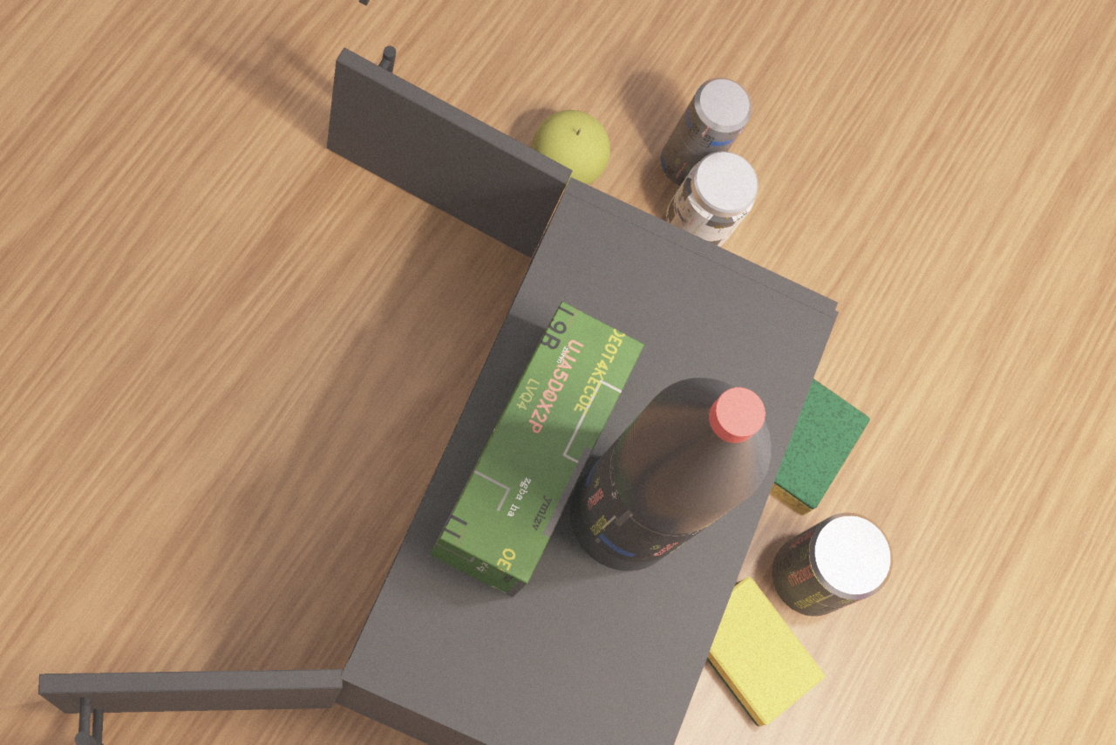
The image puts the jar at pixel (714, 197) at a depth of 4.7 feet.
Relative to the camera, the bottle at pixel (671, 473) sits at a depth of 3.3 feet.
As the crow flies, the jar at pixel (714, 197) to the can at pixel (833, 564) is 1.1 feet.
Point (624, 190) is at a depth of 5.0 feet.
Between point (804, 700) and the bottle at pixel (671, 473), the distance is 1.6 feet.
